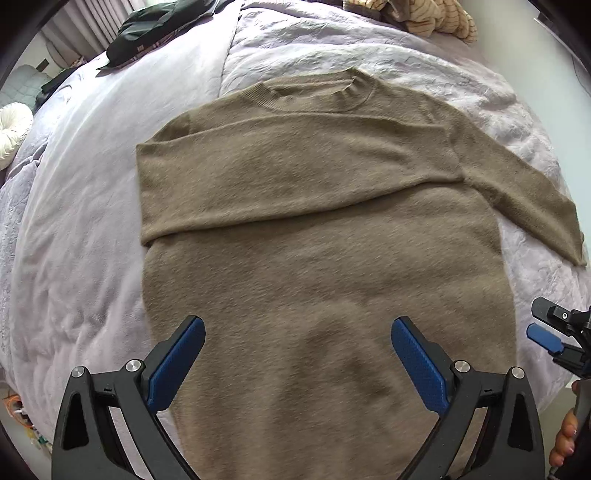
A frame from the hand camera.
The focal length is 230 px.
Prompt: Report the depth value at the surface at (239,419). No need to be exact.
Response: 17 cm

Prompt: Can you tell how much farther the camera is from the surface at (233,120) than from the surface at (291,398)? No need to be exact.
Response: 7 cm

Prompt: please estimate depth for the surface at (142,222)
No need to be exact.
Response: 22 cm

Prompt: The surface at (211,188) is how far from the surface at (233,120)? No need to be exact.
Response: 10 cm

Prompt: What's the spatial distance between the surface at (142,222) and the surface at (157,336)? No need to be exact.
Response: 13 cm

